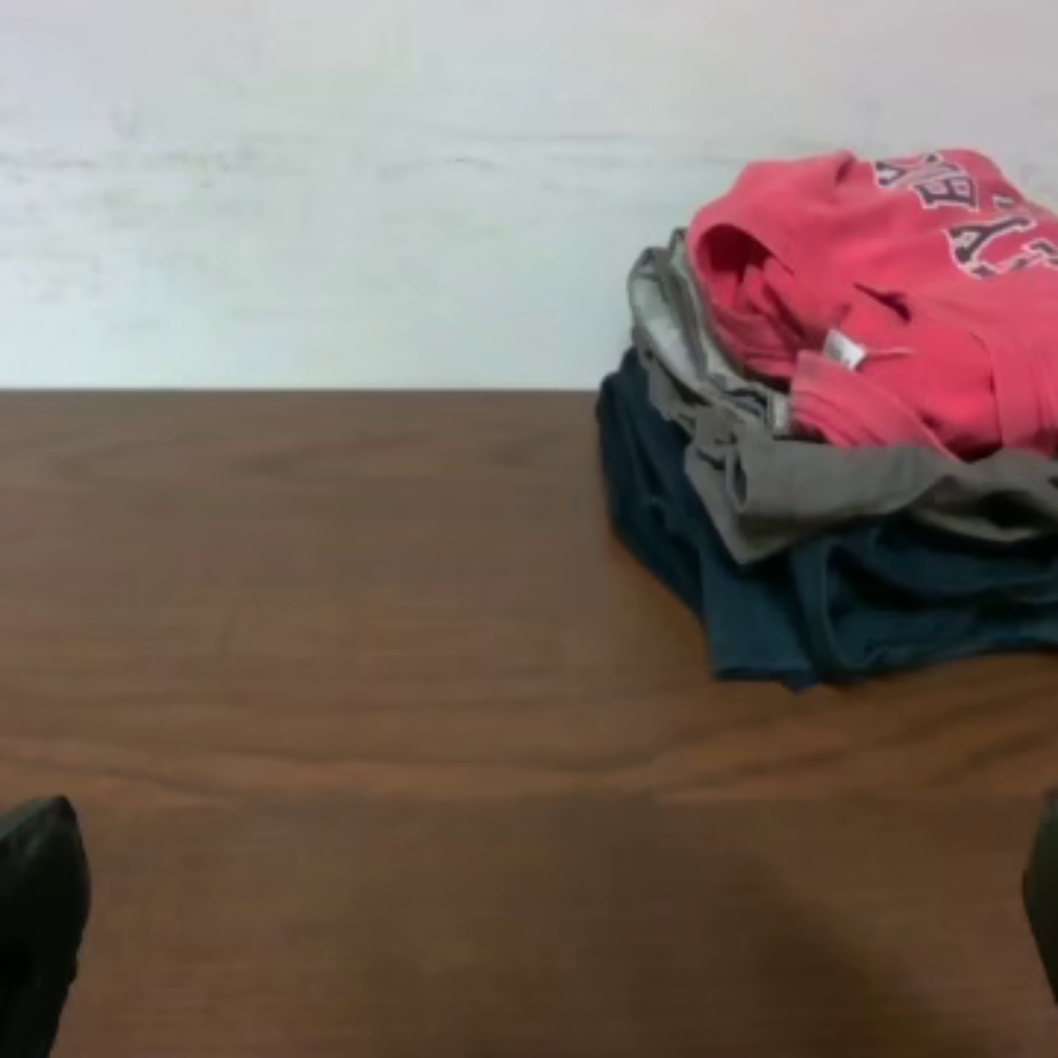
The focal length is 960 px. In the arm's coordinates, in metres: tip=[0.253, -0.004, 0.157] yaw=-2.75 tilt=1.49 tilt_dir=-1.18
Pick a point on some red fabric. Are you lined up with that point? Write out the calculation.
Red fabric: at (1033, 336)
Going straight down, the gripper lands: below the picture
Offset right in the picture ~ 0.171 m
Offset up in the picture ~ 0.266 m
Picture right, in the arm's axes = (cos(yaw), sin(yaw)) = (cos(-2.75), sin(-2.75)) = (-0.924, -0.382)
Picture up, in the arm's axes = (-sin(yaw), cos(yaw)) = (0.382, -0.924)
Move = offset right * picture right + offset up * picture up = 0.171 * (-0.924, -0.382) + 0.266 * (0.382, -0.924) = (-0.056, -0.311) m
Target = tip + move = (0.253, -0.004) + (-0.056, -0.311) = (0.197, -0.315) m
Distance to move = sqrt((-0.056)**2 + (-0.311)**2) = 0.316 m
Lined up (within 0.02 m)? 0.316 >= 0.02, so no
